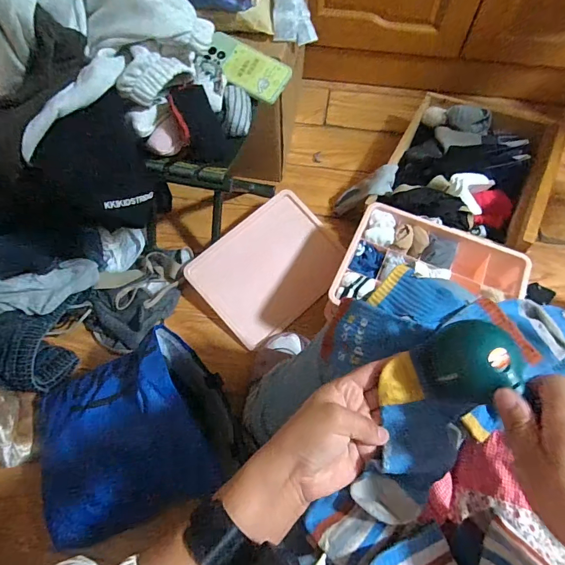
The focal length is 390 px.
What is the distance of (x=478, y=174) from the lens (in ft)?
2.717

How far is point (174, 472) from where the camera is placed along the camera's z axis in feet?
1.895

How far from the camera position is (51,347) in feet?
2.542

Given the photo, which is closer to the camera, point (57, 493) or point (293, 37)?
point (57, 493)

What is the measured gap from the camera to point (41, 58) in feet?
1.701

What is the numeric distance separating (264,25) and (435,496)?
769 mm

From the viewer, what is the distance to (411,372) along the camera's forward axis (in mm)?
351

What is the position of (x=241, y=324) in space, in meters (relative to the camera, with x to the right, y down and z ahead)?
(-0.085, 0.086, 0.815)

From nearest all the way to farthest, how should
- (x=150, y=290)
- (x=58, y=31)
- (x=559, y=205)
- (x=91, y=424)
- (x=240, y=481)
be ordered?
1. (x=240, y=481)
2. (x=58, y=31)
3. (x=91, y=424)
4. (x=150, y=290)
5. (x=559, y=205)

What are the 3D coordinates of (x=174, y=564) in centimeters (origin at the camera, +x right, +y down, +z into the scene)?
(-7.8, 20.3, 28.5)

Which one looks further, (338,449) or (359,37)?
(359,37)

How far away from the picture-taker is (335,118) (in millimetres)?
1085

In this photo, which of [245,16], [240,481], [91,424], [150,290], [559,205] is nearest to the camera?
[240,481]

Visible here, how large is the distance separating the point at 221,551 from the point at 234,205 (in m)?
0.786

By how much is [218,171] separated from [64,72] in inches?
9.61

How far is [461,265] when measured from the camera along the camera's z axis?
2.518 ft

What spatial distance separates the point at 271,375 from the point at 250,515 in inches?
15.74

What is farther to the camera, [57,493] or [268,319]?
[268,319]

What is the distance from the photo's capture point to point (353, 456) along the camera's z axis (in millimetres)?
333

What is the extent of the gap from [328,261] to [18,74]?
626mm

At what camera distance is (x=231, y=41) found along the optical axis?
71.2cm

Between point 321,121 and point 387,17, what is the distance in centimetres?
29.9

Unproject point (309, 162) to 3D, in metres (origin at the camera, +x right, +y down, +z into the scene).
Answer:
(0.069, -0.309, 1.019)
